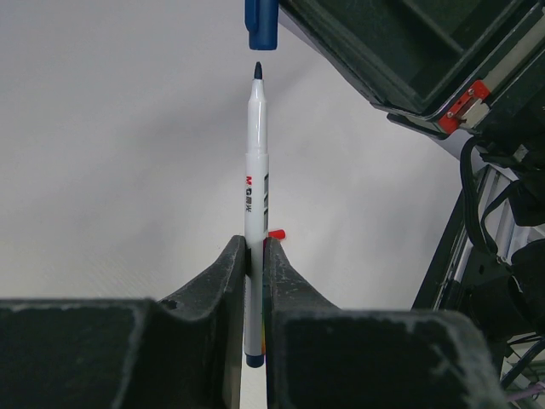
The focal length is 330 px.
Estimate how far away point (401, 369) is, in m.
0.031
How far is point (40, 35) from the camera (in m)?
0.406
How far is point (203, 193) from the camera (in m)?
0.370
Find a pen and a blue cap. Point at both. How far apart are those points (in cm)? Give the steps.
Pen: at (256, 204), depth ≈ 13.8 cm
Blue cap: at (260, 12), depth ≈ 12.1 cm
Difference in the image plane ≈ 7.0 cm
Depth difference = 13.8 - 12.1 = 1.7 cm
Distance = √(difference in the image plane² + depth difference²) = √(7.0² + 1.7²) = 7.2 cm
